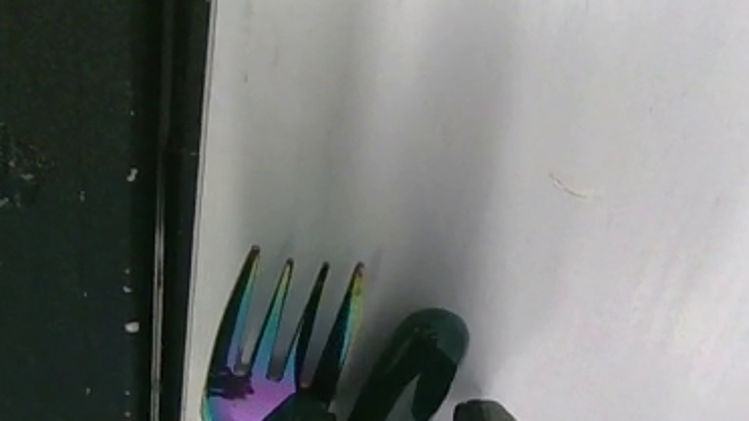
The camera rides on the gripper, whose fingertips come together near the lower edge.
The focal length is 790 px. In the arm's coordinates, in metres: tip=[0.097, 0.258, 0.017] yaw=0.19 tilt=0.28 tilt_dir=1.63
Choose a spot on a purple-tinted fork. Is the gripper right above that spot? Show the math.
Purple-tinted fork: pixel (244, 387)
Where the gripper would land: (390, 409)
Gap right in the picture ≈ -0.028 m
Gap up in the picture ≈ 0.004 m
Picture right, in the arm's axes = (cos(yaw), sin(yaw)) = (cos(0.19), sin(0.19)) = (0.982, 0.189)
Picture up, in the arm's axes = (-sin(yaw), cos(yaw)) = (-0.189, 0.982)
Move = gap right × picture right + gap up × picture up = -0.028 × (0.982, 0.189) + 0.004 × (-0.189, 0.982) = (-0.028, -0.001) m
New position = tip + move = (0.097, 0.258) + (-0.028, -0.001) = (0.069, 0.257) m
Length of the move = √((-0.028)² + (-0.001)²) = 0.028 m
Lined up (within 0.02 m)? 0.028 ≥ 0.02, so no
